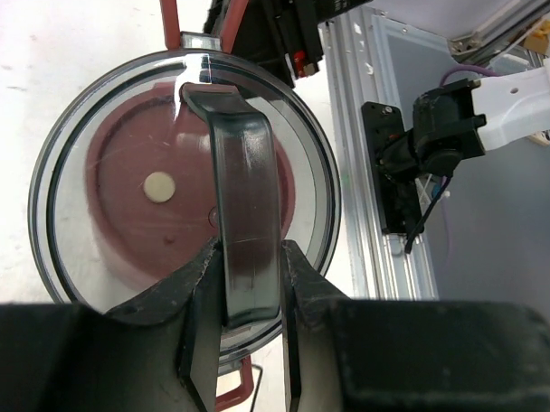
1. Tell me how far into the scene the spot at [217, 262] sits, measured from the camera.
About 0.117 meters
2. Checking: how far is the spot at [473, 291] from my camera right now?
About 0.512 meters
3. which one is more distant the spot at [362, 272] or the spot at [166, 267]
The spot at [362, 272]
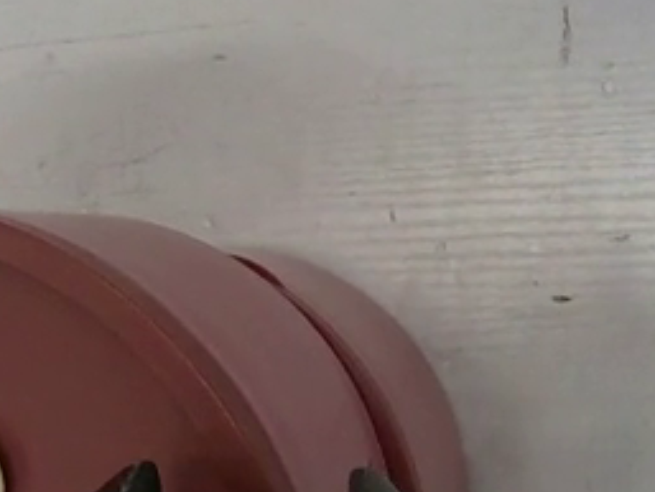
4. Tell me how far into the scene the spot at [194, 345] sits, measured from the camera.
About 0.149 meters
5. Checking: how far is the spot at [393, 439] from my camera right now?
About 0.214 meters
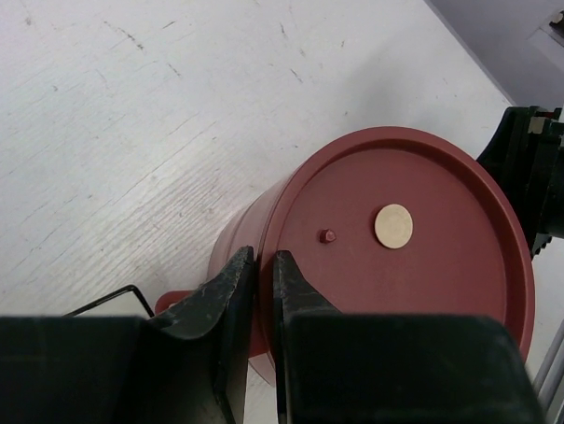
6. Tell me how far into the scene the spot at [350, 293] sits, measured from the camera.
About 0.166 meters
7. Checking: how far is the spot at [534, 54] from my camera right now?
About 0.399 meters
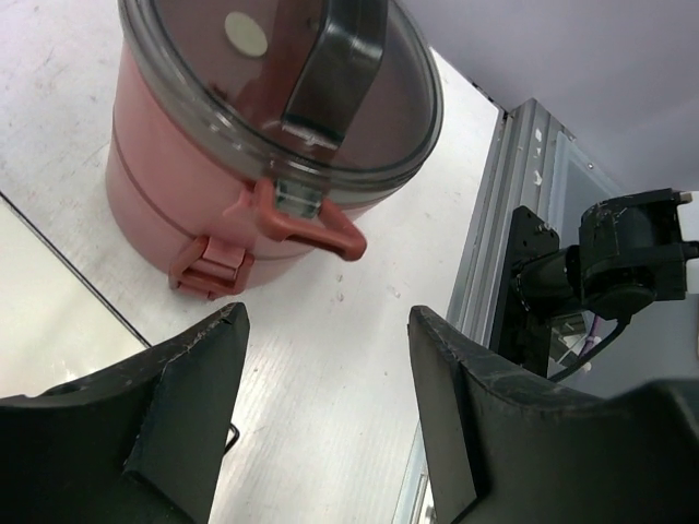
8. Tell me how far into the scene the spot at [609, 249] sits, measured from the camera.
About 0.329 meters
9. Checking: how far is the spot at [359, 62] from my camera right now?
About 0.142 meters
